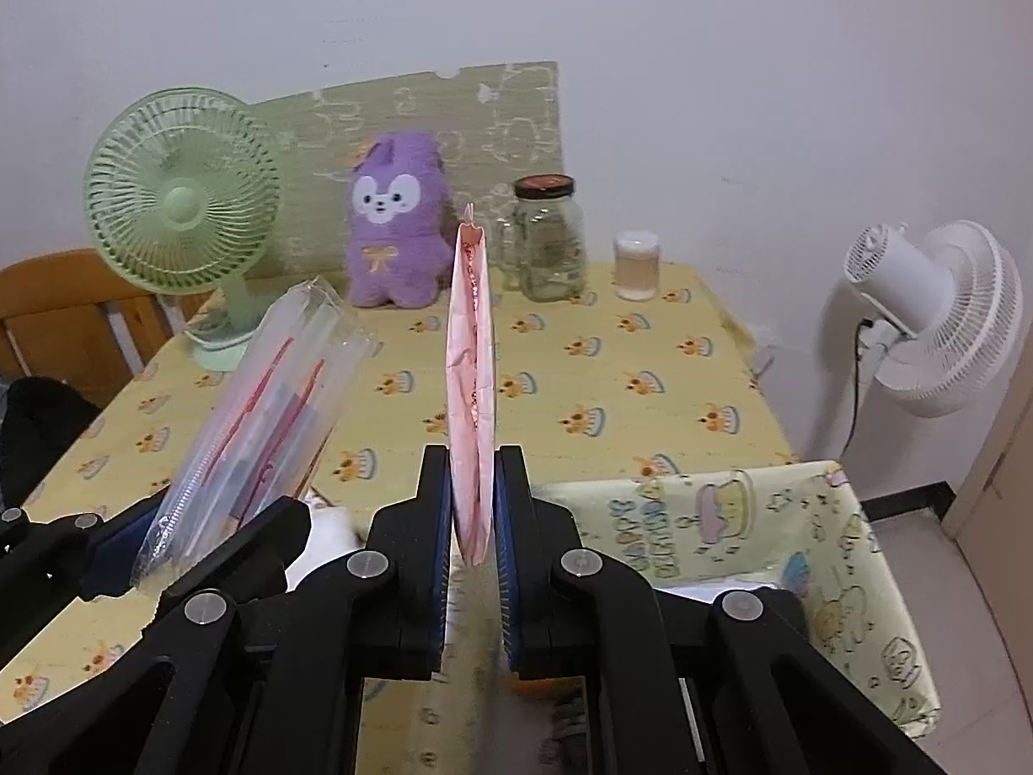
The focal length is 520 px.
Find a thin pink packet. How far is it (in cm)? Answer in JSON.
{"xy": [472, 392], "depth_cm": 11.3}
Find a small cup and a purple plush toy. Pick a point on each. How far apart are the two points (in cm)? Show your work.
Small cup: at (636, 266), depth ≈ 58.1 cm
Purple plush toy: at (396, 220), depth ≈ 60.9 cm
Difference in the image plane ≈ 28.7 cm
Depth difference = 60.9 - 58.1 = 2.8 cm
Distance = √(difference in the image plane² + depth difference²) = √(28.7² + 2.8²) = 28.8 cm
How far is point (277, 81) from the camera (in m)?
0.626
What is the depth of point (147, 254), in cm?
44.6
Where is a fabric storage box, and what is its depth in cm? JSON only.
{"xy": [769, 536], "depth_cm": 22.8}
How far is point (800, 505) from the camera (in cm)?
22.1
